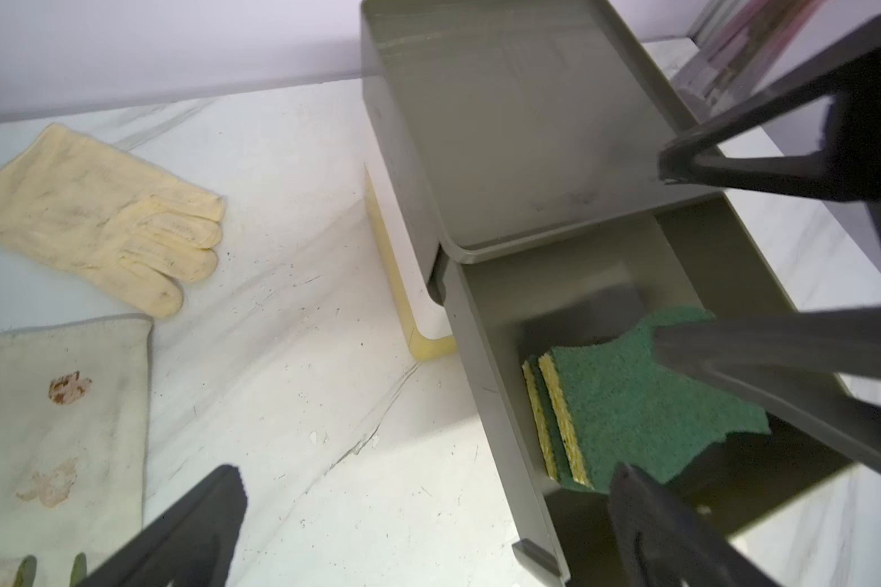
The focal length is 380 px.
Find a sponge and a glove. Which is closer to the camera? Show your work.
Sponge: at (637, 414), depth: about 19.2 cm
Glove: at (79, 206), depth: about 39.6 cm
Compare the depths: 19.2 < 39.6
Closer to the camera: sponge
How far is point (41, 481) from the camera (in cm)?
29.8
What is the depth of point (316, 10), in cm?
47.1
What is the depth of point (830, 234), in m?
0.529
